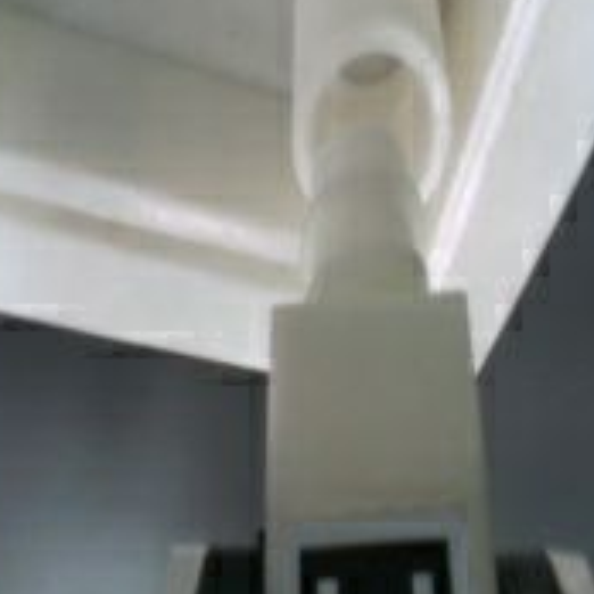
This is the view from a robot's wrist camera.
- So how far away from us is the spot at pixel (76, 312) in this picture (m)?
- 0.139 meters
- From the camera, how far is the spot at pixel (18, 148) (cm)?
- 11.8 centimeters
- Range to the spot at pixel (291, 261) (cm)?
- 13.0 centimeters
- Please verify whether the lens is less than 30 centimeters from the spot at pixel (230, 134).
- yes
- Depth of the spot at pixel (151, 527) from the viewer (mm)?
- 257 millimeters
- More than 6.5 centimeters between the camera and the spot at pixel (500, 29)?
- yes
